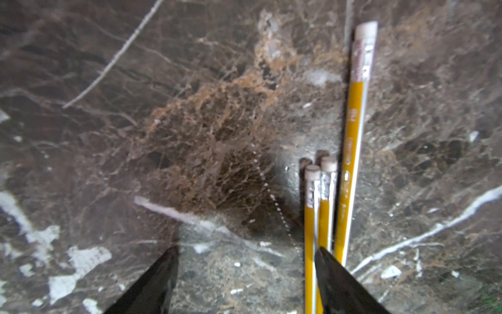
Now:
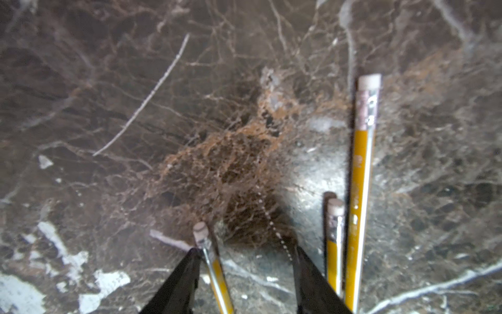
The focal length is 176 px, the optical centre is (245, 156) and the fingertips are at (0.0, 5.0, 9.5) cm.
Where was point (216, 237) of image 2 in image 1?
[209, 202]
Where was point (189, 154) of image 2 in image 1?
[179, 107]
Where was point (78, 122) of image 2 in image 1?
[42, 64]
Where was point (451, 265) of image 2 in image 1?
[424, 220]
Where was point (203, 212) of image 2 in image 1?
[195, 174]
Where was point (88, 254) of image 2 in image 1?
[59, 229]
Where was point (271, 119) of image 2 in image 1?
[268, 70]
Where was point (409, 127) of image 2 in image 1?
[397, 83]
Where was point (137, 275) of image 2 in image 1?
[120, 249]
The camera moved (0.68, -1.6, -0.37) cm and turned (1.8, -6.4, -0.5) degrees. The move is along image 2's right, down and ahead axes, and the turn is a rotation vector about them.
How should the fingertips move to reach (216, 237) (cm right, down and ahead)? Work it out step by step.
Same point in image 1: (209, 202)
Lens distortion: small
Corrected for the turn = (209, 202) rotated by (-1.8, 6.4, 0.5) degrees = (228, 207)
Shift in y = 207 - 237 = -30 px
Pixels from centre = 207 - 156 = 51 px
Depth = (focal length * move down - pixels from centre * move ahead) / shift = (176 * (-1.6) - 51 * (-0.37)) / (-30) = (-281.6 - (-18.87)) / (-30) = -262.73 / (-30) = 8.8 cm
Right of the camera ≈ -1.4 cm
Down from the camera ≈ 3.8 cm
From the fingertips = (right, down, depth) - fingertips = (-1.4, 3.8, 8.8) - (0.0, 5.0, 9.5) = (-1.4, -1.2, -0.7) cm
Between the fingers? maybe
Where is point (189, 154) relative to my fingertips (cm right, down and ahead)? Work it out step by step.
Same point in image 1: (179, 107)
Lens distortion: small
Corrected for the turn = (179, 107) rotated by (-1.8, 6.4, 0.5) degrees = (201, 114)
Shift in y = 114 - 154 = -40 px
Pixels from centre = 114 - 156 = -42 px
Depth = (focal length * move down - pixels from centre * move ahead) / shift = (176 * (-1.6) - (-42) * (-0.37)) / (-40) = (-281.6 - 15.54) / (-40) = -297.14 / (-40) = 7.4 cm
Right of the camera = (x - centre x) * depth / focal length = (189 - 245) * 7.4 / 176 = -2.4 cm
Down from the camera = (y - centre y) * depth / focal length = (154 - 156) * 7.4 / 176 = -0.1 cm
From the fingertips = (right, down, depth) - fingertips = (-2.4, -0.1, 7.4) - (0.0, 5.0, 9.5) = (-2.4, -5.1, -2.1) cm
Between the fingers? no
